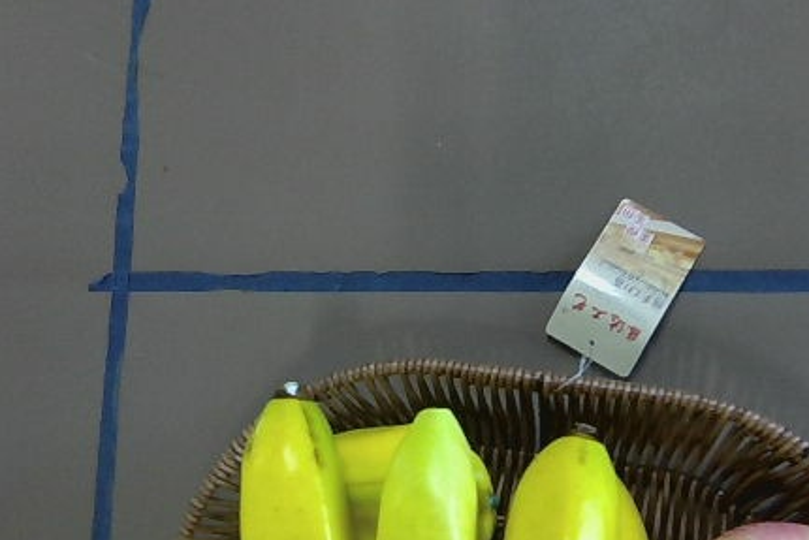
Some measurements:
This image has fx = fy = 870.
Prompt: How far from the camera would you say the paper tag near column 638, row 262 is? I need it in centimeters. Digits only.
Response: 38.9

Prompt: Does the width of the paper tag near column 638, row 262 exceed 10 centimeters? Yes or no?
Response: No

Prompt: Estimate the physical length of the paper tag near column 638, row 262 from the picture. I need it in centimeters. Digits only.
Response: 7.2

